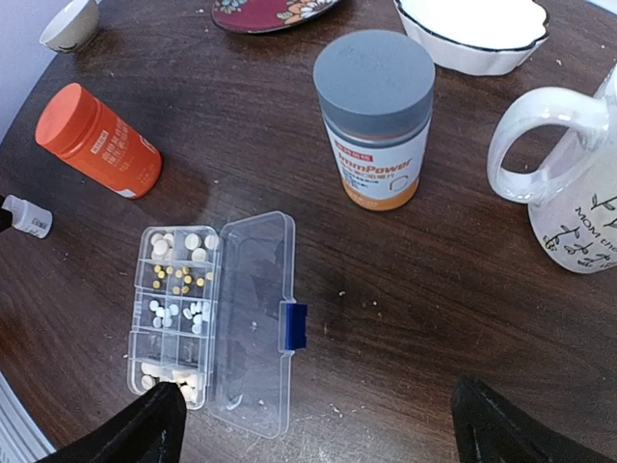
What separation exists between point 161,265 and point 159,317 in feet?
0.133

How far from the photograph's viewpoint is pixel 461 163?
0.701ft

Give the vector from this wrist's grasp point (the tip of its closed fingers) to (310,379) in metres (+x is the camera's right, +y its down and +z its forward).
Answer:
(-0.003, 0.040, 0.100)

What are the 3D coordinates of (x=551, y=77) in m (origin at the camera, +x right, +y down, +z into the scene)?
(0.215, -0.136, 0.218)

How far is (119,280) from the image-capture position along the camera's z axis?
24.3cm

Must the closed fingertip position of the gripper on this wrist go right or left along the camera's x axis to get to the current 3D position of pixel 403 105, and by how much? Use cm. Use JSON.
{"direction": "right", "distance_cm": 3.2}

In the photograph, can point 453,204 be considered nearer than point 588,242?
No

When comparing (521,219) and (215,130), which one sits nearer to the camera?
(521,219)

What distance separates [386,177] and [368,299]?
8.0 centimetres

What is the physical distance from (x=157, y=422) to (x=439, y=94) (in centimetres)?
27.0

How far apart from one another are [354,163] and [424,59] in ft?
0.201

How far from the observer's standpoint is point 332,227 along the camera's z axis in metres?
0.219

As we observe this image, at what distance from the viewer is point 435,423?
16.8 cm

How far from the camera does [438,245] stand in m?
0.201

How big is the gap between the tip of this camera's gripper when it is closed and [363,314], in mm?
110

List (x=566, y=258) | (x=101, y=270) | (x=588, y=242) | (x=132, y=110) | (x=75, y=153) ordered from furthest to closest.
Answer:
(x=132, y=110) > (x=101, y=270) > (x=75, y=153) > (x=566, y=258) > (x=588, y=242)

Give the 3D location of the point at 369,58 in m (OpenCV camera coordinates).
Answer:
(0.024, -0.071, 0.123)

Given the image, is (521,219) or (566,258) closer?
(566,258)

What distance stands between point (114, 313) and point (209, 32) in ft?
1.028

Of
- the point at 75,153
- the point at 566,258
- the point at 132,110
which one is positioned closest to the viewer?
the point at 566,258

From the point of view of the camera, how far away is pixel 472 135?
218 mm

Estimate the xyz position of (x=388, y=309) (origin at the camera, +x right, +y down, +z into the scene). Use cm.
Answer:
(4.7, 5.0, 19.6)

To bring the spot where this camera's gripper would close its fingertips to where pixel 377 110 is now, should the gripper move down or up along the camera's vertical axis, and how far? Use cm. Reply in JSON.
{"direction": "up", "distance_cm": 9.9}

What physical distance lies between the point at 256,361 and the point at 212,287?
0.061 m

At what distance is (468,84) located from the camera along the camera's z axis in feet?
0.759

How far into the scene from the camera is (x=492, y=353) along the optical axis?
0.174 m

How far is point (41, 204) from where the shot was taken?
0.301m
